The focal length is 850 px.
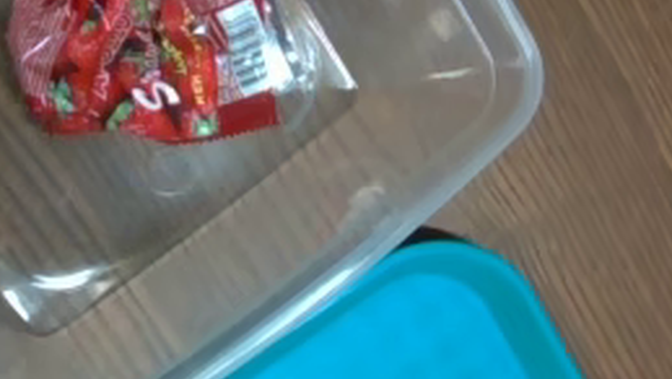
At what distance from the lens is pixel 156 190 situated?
0.315 meters

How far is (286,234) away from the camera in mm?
335

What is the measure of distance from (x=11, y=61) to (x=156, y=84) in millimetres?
57

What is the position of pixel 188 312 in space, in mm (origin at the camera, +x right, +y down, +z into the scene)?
(-58, 48, 323)

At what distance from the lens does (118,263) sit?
12.26 inches

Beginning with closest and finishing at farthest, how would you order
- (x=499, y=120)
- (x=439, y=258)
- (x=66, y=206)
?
(x=499, y=120) → (x=66, y=206) → (x=439, y=258)

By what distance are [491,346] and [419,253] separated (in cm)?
5.7

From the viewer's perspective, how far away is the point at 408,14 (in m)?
0.284

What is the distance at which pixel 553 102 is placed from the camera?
375mm

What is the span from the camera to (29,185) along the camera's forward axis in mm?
297

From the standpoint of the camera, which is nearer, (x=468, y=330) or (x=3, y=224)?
(x=3, y=224)

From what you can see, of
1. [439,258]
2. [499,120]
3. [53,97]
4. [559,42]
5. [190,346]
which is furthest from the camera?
[559,42]

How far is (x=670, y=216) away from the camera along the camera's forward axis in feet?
1.313

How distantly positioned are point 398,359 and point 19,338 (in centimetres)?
15.3

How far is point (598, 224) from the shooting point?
0.387 metres

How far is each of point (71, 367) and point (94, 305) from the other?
2.6 cm

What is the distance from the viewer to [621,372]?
39.8 cm

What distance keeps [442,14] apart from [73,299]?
16.4cm

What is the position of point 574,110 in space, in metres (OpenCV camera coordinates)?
(0.095, -0.032, 0.379)

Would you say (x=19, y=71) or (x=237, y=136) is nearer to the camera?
(x=19, y=71)

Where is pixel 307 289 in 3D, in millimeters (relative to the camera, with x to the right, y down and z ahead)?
(-9, 28, 236)

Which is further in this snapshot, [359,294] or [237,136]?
[359,294]

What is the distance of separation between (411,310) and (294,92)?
100mm
